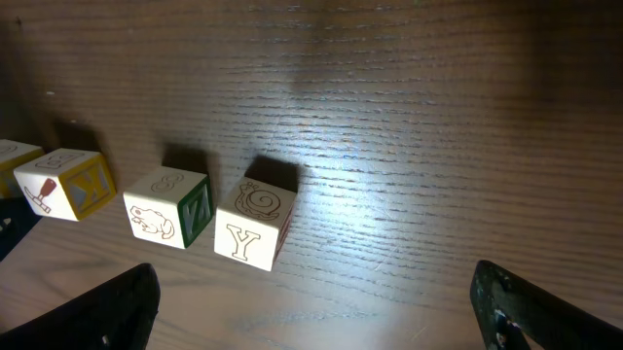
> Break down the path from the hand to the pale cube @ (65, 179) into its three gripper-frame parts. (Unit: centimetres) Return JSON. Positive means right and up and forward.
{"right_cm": -12.6, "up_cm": 0.2, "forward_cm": 7.3}
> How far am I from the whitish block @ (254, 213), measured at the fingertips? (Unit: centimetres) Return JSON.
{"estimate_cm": 5.5}
